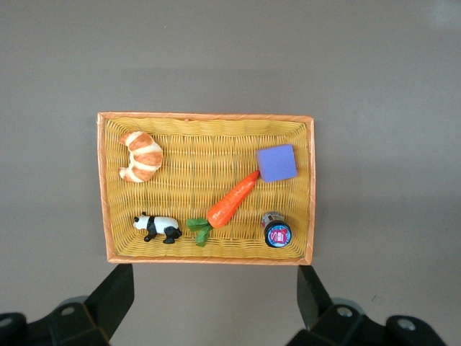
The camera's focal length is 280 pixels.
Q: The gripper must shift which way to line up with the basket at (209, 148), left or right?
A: Left
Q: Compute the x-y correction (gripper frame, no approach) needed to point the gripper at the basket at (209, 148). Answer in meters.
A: Left by 0.038 meters, up by 0.083 meters
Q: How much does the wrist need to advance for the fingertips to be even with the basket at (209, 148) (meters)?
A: 0.415 meters
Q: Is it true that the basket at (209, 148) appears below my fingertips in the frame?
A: No
